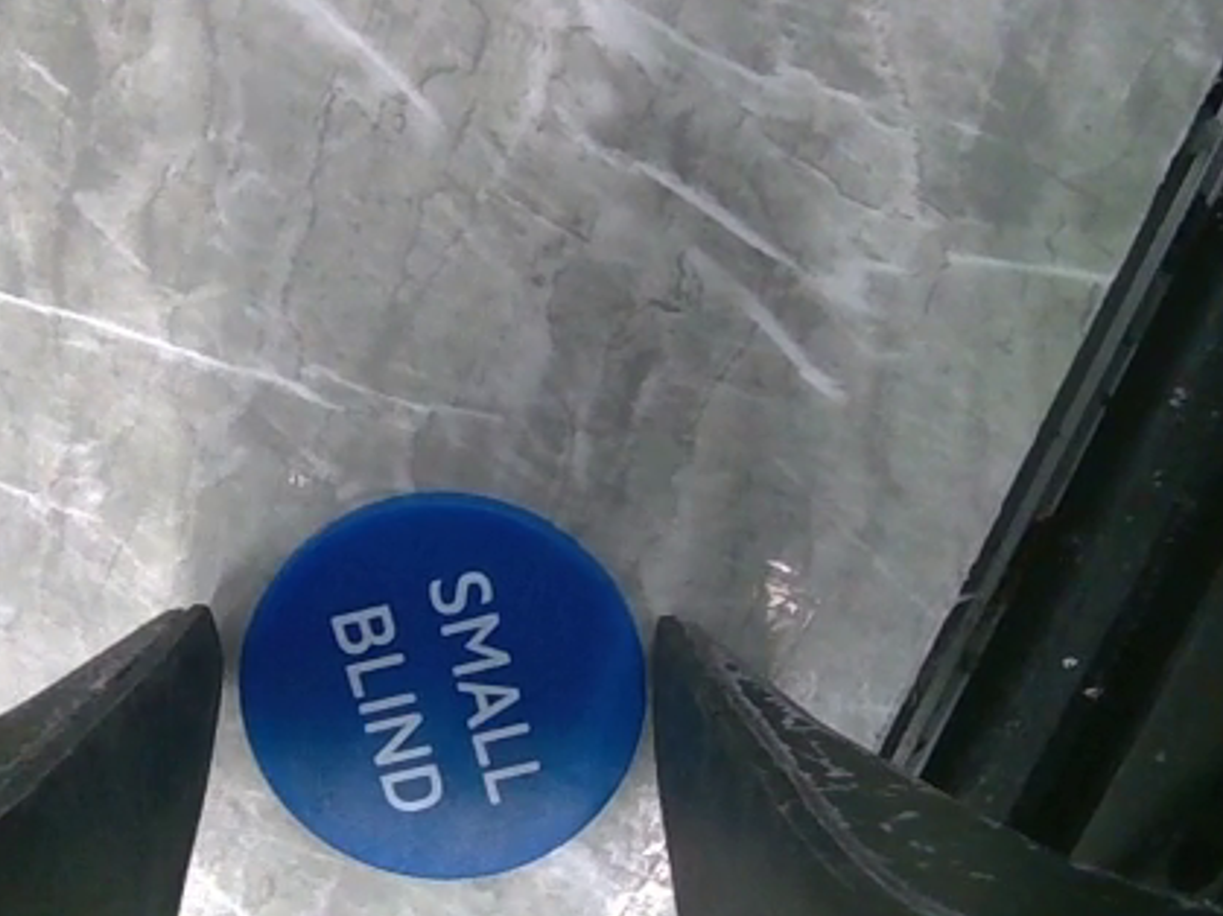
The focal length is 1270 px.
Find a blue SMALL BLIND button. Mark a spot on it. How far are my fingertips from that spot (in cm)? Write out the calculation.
Where the fingertips would meet: pixel (429, 643), depth: about 14.9 cm
Blue SMALL BLIND button: pixel (445, 669), depth: about 14.5 cm
Forward = object depth - fingertip depth = 14.5 - 14.9 = -0.4 cm
Right of the fingertips: about 0.2 cm
Down from the fingertips: about 0.3 cm
Straight-line distance = sqrt(forward^2 + right^2 + down^2) = sqrt((-0.4)^2 + 0.2^2 + 0.3^2) = 0.5 cm
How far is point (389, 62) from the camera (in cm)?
13.8
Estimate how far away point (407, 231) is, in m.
0.14
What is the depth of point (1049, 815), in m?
0.15
